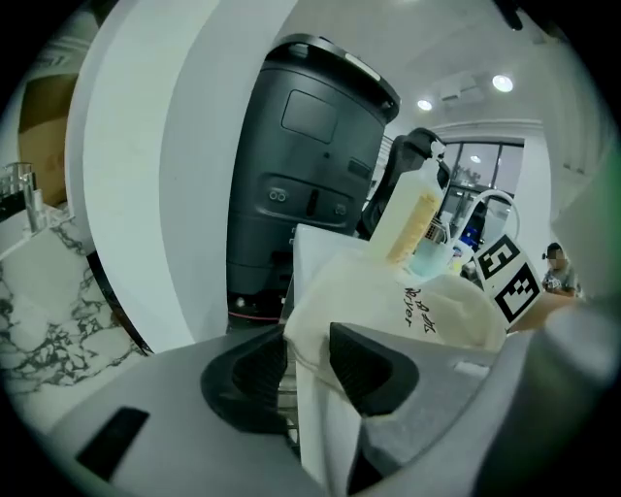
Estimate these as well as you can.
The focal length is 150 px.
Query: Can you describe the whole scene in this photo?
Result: A fisheye view from a gripper shows a bright indoor room with white walls, ceiling lights and a large window in the background. The black-tipped jaws are at a cream-colored item with dark writing on it, near a bottle of pale yellow liquid and a block with black-and-white square markers. A tall dark grey unit stands behind them, a marble-patterned surface is on the left, and a person in a dark cap is at the far right.
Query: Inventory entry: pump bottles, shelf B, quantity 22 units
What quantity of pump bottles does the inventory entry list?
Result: 22 units
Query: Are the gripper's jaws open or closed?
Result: The jaws are partly open, with a gap between the black tips.
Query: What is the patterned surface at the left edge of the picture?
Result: It is a white surface with dark marble-like veining.
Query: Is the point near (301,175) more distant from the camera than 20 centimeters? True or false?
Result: true
